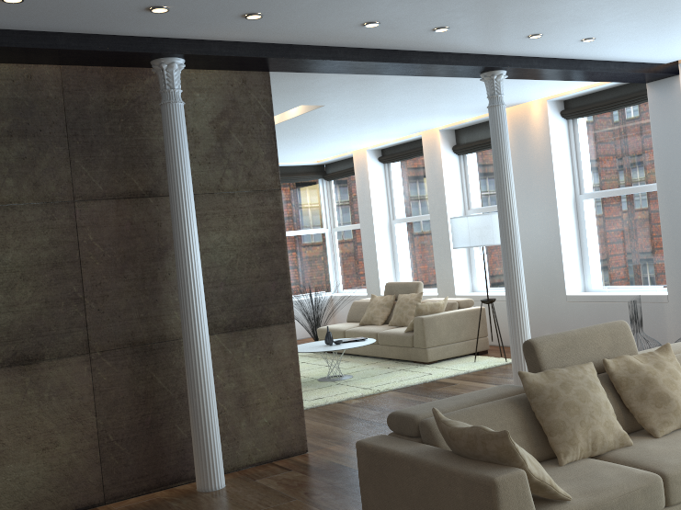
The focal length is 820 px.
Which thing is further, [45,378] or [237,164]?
[237,164]

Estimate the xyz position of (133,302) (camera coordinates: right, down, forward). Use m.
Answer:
(-1.40, 0.32, 5.54)

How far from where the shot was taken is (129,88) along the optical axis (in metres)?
5.58

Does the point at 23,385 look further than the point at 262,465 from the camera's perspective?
No

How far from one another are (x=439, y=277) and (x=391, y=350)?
5.97ft

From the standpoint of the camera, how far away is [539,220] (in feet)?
32.5

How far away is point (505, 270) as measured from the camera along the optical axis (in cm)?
703

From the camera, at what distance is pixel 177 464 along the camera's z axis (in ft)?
18.6

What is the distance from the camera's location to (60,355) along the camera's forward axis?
528 centimetres

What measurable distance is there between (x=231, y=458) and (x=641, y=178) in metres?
5.70

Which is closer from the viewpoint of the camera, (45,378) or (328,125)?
(45,378)

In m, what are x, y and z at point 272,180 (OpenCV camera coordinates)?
(-0.51, -0.56, 6.13)

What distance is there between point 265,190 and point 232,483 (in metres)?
2.11

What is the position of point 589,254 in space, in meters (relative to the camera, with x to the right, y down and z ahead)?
(2.98, -0.01, 9.72)

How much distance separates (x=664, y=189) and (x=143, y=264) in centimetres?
550

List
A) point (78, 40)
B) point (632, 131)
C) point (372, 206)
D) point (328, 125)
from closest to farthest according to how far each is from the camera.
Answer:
point (78, 40), point (632, 131), point (328, 125), point (372, 206)

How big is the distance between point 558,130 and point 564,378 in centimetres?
614

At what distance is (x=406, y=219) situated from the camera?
12.7 meters

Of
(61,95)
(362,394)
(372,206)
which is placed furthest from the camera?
(372,206)

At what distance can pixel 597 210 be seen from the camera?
31.3ft

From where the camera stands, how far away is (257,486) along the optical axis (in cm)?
545

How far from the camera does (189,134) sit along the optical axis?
5.80m

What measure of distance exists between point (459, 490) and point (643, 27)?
14.7ft
